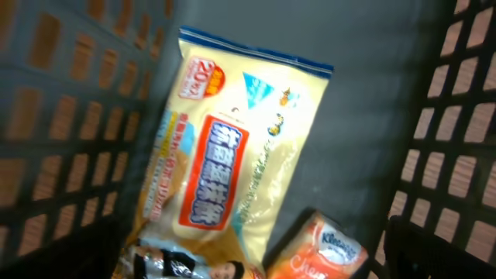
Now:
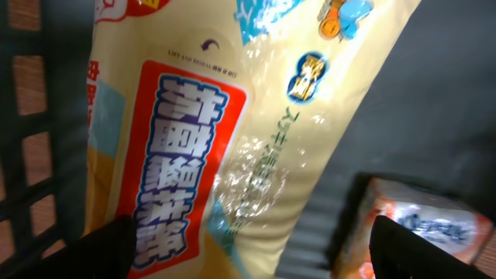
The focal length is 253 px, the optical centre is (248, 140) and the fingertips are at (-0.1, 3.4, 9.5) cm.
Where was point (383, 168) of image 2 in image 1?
[318, 205]
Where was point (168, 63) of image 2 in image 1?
[217, 117]
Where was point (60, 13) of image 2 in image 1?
[154, 92]
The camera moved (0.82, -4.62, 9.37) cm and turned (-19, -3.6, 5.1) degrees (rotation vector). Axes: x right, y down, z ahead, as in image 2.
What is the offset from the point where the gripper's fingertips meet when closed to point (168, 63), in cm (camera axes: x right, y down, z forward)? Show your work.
In image 1: (217, 117)
Lens distortion: small
Without the rotation = (217, 117) rotated by (19, 3.6, -5.1) degrees = (225, 29)
Parallax in x = 225 − 168 = 57 px
Pixels from centre = 225 − 248 = -23 px
Depth = (focal length × move right − pixels from centre × move ahead) / parallax = (253 × 0.82 − (-23) × 9.37) / 57 = (207.46 − (-215.51)) / 57 = 422.97 / 57 = 7.4 cm
Right of the camera = (x − centre x) × depth / focal length = (168 − 248) × 7.4 / 253 = -2.3 cm
Down from the camera = (y − centre y) × depth / focal length = (63 − 140) × 7.4 / 253 = -2.3 cm
Offset = (right, down, depth) − fingertips = (-2.3, -2.3, 7.4) − (-0.1, 3.4, 9.5) = (-2.2, -5.7, -2.1) cm
Between the fingers? no
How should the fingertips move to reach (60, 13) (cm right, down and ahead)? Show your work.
In image 1: (154, 92)
Lens distortion: small
Without the rotation = (154, 92) rotated by (19, 3.6, -5.1) degrees = (153, 7)
Parallax in x = 153 − 60 = 93 px
Pixels from centre = 153 − 248 = -95 px
Depth = (focal length × move right − pixels from centre × move ahead) / parallax = (253 × 0.82 − (-95) × 9.37) / 93 = (207.46 − (-890.15)) / 93 = 1097.61 / 93 = 11.8 cm
Right of the camera ≈ -8.9 cm
Down from the camera ≈ -6.0 cm
Offset = (right, down, depth) − fingertips = (-8.9, -6.0, 11.8) − (-0.1, 3.4, 9.5) = (-8.8, -9.4, 2.3) cm
Between the fingers? no
